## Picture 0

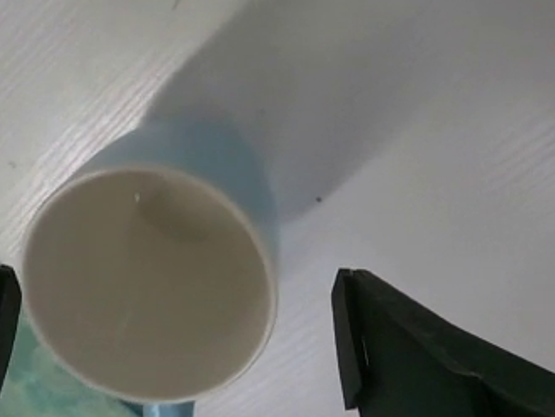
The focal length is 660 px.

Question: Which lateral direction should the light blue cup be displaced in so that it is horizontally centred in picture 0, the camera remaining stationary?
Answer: right

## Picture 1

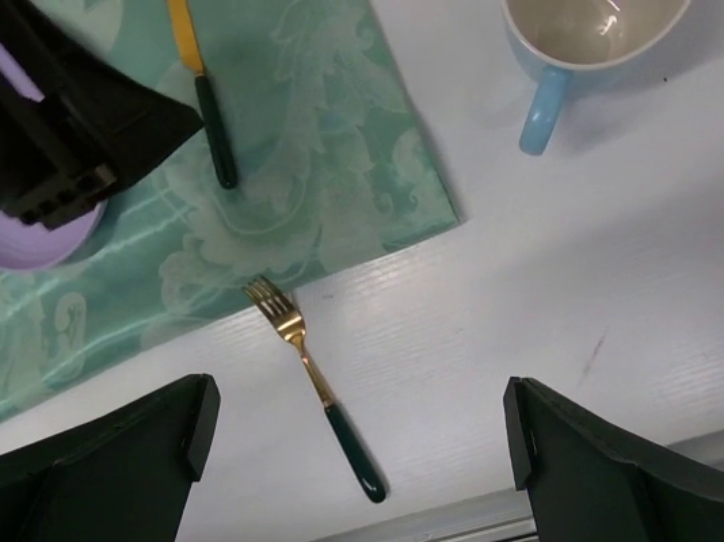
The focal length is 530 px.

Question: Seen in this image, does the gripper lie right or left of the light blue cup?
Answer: left

